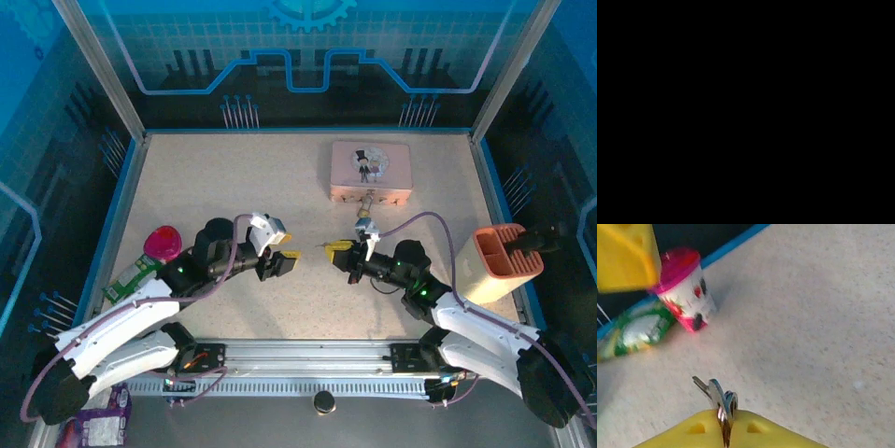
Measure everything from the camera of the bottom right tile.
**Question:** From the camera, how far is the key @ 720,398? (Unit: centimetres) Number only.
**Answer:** 9.4

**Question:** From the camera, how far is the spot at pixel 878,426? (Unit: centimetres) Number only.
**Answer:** 30.0

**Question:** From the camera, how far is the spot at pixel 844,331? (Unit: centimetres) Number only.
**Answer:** 39.9

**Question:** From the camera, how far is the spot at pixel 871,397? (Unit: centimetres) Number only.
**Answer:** 32.3

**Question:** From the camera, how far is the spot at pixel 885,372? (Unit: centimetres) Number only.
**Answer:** 33.6

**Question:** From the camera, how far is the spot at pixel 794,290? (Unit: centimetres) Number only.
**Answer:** 50.7

